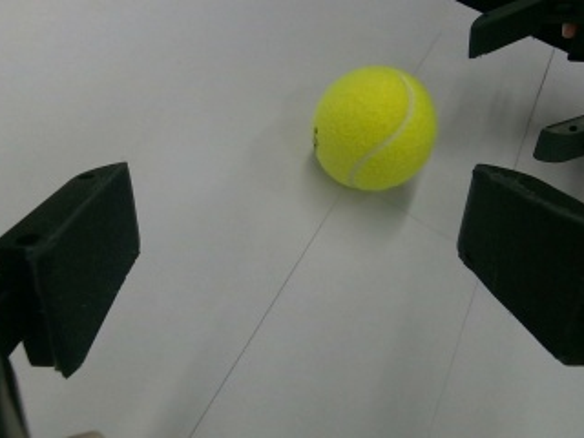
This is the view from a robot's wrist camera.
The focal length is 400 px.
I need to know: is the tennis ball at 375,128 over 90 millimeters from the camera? yes
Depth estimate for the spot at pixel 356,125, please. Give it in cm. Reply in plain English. The spot at pixel 356,125 is at a depth of 19.3 centimeters.
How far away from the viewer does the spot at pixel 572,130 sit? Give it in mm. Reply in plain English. The distance from the camera to the spot at pixel 572,130 is 187 millimeters.
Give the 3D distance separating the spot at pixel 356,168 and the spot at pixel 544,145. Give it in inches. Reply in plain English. Straight-line distance, the spot at pixel 356,168 to the spot at pixel 544,145: 3.5 inches.
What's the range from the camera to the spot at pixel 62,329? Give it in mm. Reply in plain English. From where the picture was taken, the spot at pixel 62,329 is about 69 millimeters away.
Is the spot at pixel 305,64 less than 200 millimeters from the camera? no
